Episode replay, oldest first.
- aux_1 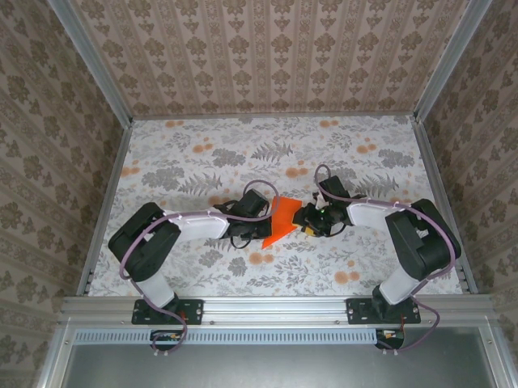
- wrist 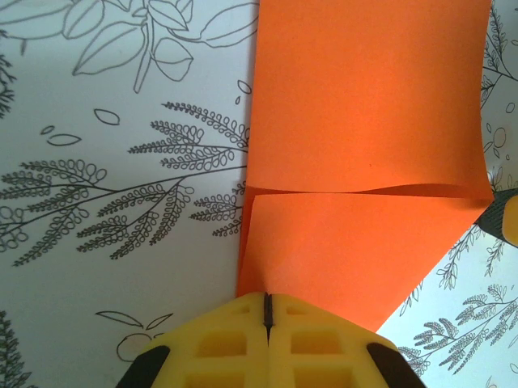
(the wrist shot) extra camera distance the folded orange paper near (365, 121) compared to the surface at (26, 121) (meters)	0.033
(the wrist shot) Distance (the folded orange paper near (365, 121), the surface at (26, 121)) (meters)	0.088
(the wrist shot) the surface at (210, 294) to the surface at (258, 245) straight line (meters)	0.019
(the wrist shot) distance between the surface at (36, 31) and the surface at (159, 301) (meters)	0.067
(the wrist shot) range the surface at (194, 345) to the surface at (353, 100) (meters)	0.079
